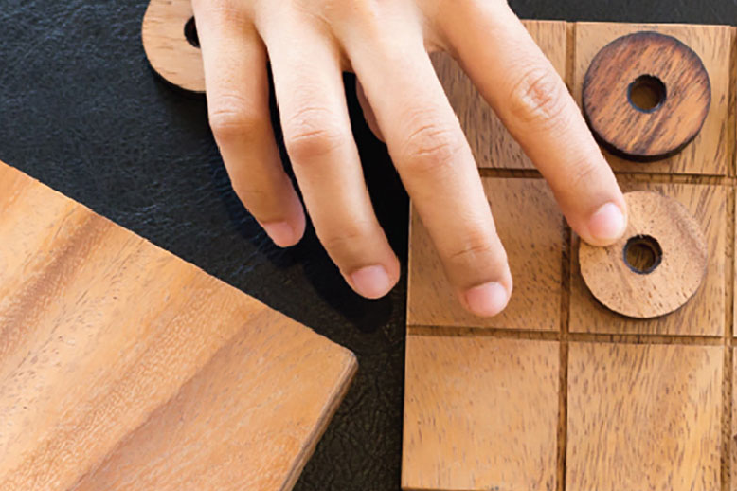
i wonder if the wooden o piece seen at 646,96 is wider than 80 mm
Reply YES or NO. -> NO
please estimate depth for the wooden o piece seen at 646,96
Report lengths in mm. Just the number. -> 419
